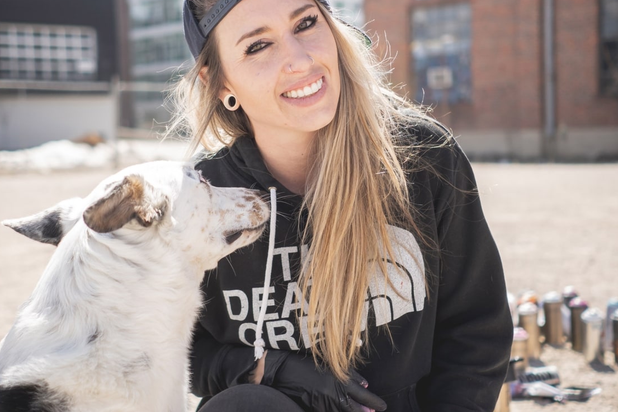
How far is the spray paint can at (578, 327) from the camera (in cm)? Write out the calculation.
Endpoints: (579, 297), (574, 350)
Actual size ≈ 35.3 cm
Size in the image = √((579 − 574)² + (350 − 297)²) = 53 px
Focal length ≈ 750 px
Distance from the camera = focal length × actual size ÷ size in the image = 750 × 35.3 ÷ 53 = 499.5 cm
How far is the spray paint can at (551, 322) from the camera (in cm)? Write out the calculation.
Endpoints: (552, 291), (553, 345)
Actual size ≈ 36.7 cm
Size in the image = √((553 − 552)² + (345 − 291)²) = 54 px
Distance from the camera = focal length × actual size ÷ size in the image = 750 × 36.7 ÷ 54 = 509.7 cm
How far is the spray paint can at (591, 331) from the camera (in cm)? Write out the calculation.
Endpoints: (590, 307), (592, 362)
Actual size ≈ 35.9 cm
Size in the image = √((592 − 590)² + (362 − 307)²) = 55 px
Distance from the camera = focal length × actual size ÷ size in the image = 750 × 35.9 ÷ 55 = 489.5 cm
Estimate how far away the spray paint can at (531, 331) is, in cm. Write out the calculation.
Endpoints: (526, 301), (532, 358)
Actual size ≈ 36.7 cm
Size in the image = √((532 − 526)² + (358 − 301)²) = 57 px
Distance from the camera = focal length × actual size ÷ size in the image = 750 × 36.7 ÷ 57 = 482.9 cm
